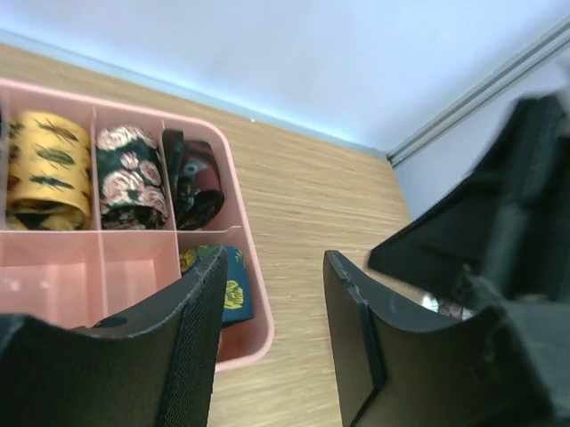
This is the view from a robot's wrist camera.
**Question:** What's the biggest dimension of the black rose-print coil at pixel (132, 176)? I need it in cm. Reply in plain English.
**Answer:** I'd put the black rose-print coil at pixel (132, 176) at 8.9 cm.

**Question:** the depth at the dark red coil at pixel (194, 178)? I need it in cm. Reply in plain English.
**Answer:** About 31.4 cm.

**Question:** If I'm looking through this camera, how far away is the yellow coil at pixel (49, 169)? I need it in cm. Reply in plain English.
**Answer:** Its depth is about 25.5 cm.

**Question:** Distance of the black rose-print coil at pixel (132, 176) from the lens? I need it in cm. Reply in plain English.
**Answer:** 27.7 cm or so.

